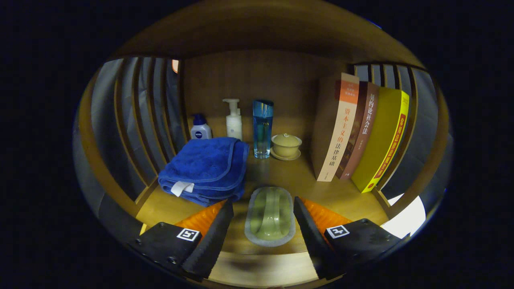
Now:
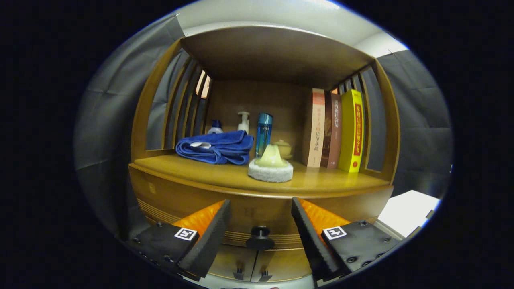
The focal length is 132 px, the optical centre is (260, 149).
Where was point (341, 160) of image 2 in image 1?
[357, 174]
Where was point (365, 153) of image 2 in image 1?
[388, 174]
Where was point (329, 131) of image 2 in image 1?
[353, 137]
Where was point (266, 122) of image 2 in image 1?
[263, 115]
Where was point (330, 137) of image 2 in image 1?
[352, 145]
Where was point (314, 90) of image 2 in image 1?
[344, 77]
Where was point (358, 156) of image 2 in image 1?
[378, 178]
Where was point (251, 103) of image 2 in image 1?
[241, 82]
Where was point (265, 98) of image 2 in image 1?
[260, 74]
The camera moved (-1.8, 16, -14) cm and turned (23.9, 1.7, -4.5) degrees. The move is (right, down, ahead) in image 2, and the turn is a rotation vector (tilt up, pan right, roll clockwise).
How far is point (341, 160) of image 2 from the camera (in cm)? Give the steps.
In image 1: (357, 174)
Lens distortion: too large to triangulate
Estimated depth: about 35.6 cm
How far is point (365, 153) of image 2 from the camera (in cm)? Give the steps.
In image 1: (388, 174)
Lens distortion: too large to triangulate
Estimated depth: about 28.9 cm
